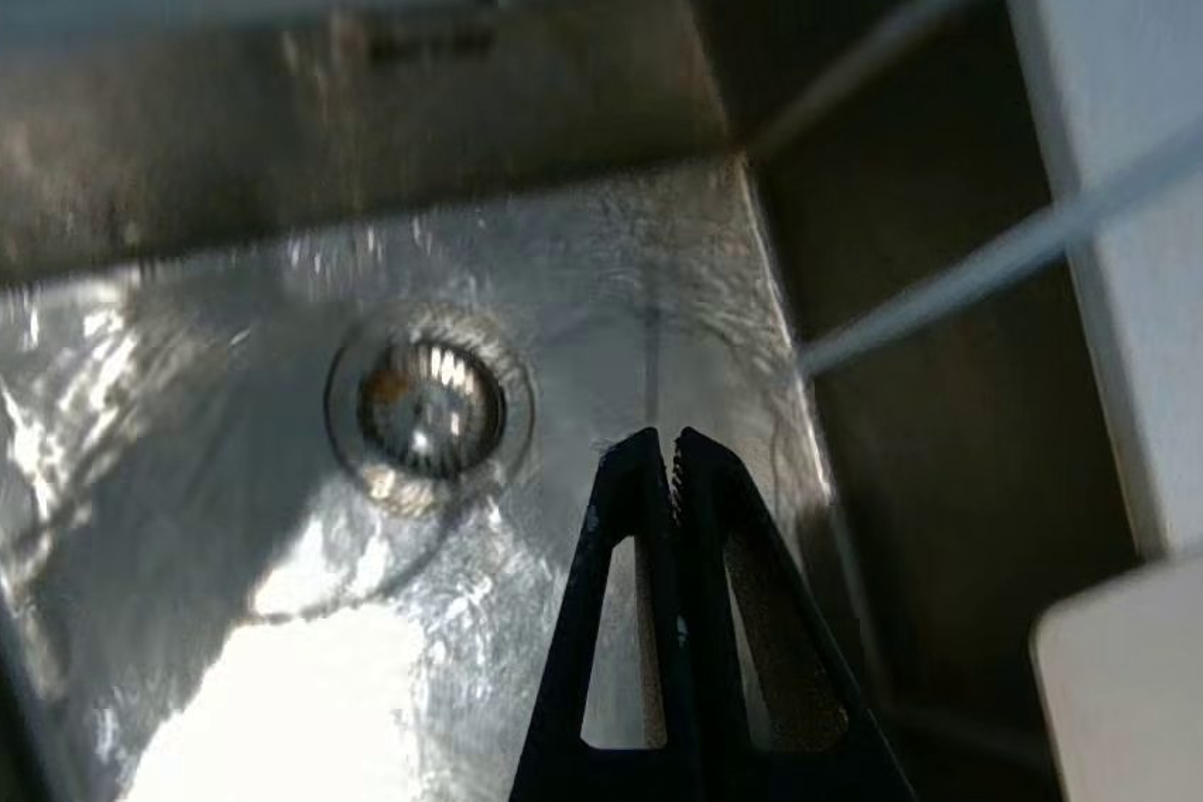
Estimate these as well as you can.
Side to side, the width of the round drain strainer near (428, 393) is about 11.6 cm.
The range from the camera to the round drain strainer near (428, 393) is 52.2 cm.
